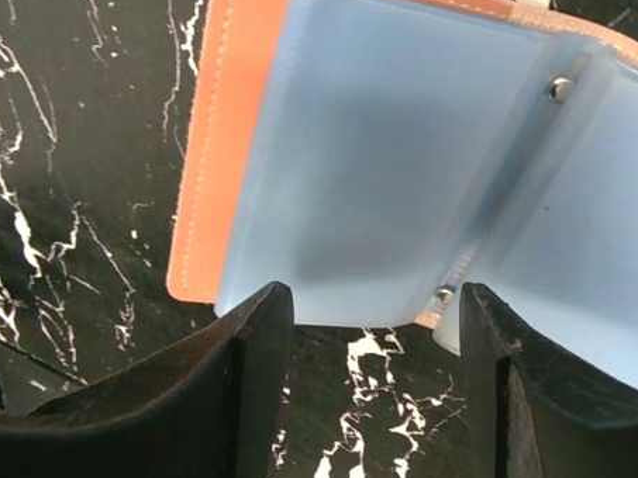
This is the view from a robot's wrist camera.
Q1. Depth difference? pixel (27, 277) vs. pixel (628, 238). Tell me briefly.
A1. 0.166 m more distance.

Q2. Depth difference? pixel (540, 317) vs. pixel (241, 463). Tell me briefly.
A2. 0.069 m more distance.

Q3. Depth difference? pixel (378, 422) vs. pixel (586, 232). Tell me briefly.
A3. 0.083 m more distance.

